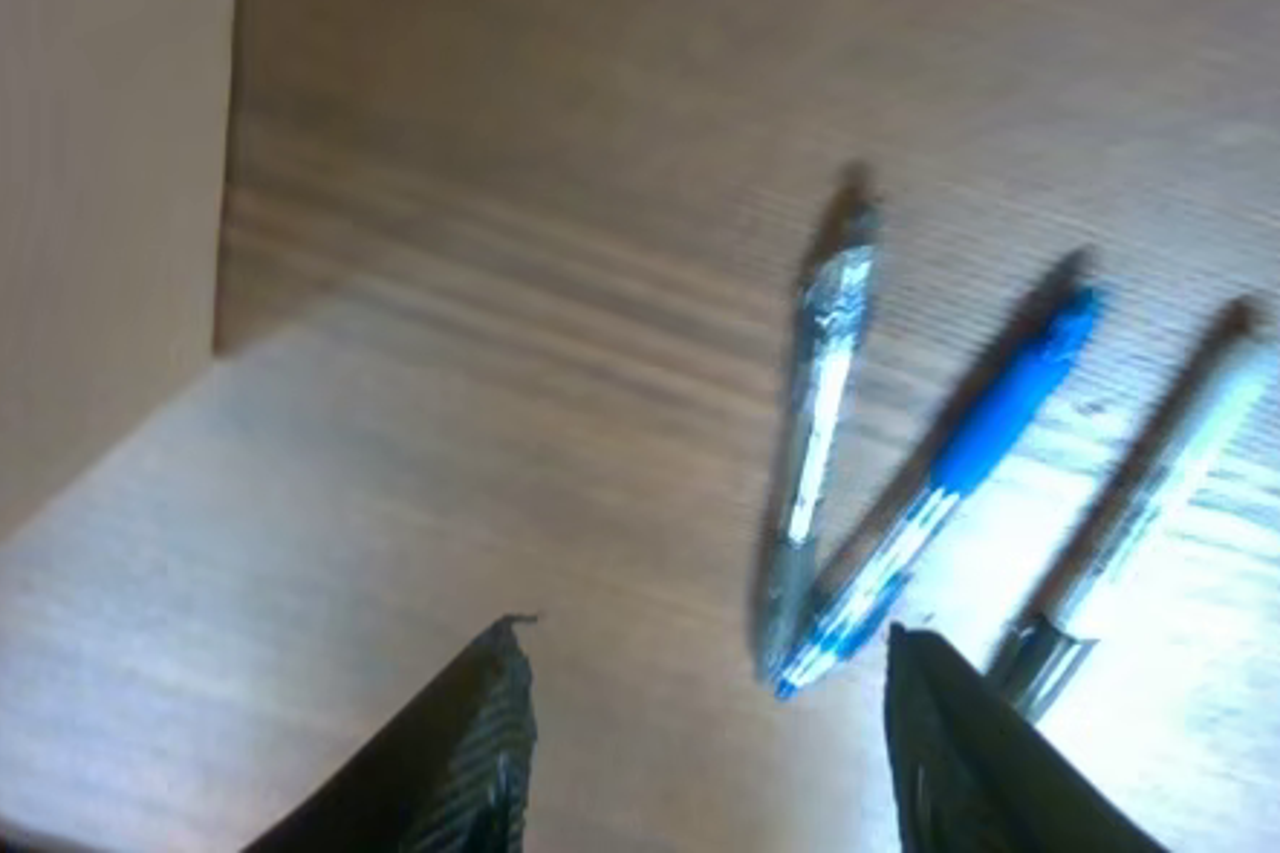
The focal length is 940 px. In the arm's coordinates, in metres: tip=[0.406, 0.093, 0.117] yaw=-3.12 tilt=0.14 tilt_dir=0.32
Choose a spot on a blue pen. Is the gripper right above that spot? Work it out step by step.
Blue pen: at (1001, 414)
Where the gripper would land: (796, 231)
Gap right in the image ~ 0.047 m
Gap up in the image ~ -0.037 m
Image right, in the arm's axes = (cos(yaw), sin(yaw)) = (cos(-3.12), sin(-3.12)) = (-1.000, -0.022)
Image up, in the arm's axes = (-sin(yaw), cos(yaw)) = (0.022, -1.000)
Move = gap right * image right + gap up * image up = 0.047 * (-1.000, -0.022) + (-0.037) * (0.022, -1.000) = (-0.048, 0.036) m
Target = tip + move = (0.406, 0.093) + (-0.048, 0.036) = (0.358, 0.129) m
Length of the move = sqrt((-0.048)**2 + 0.036**2) = 0.060 m
Lined up (within 0.02 m)? 0.060 >= 0.02, so no
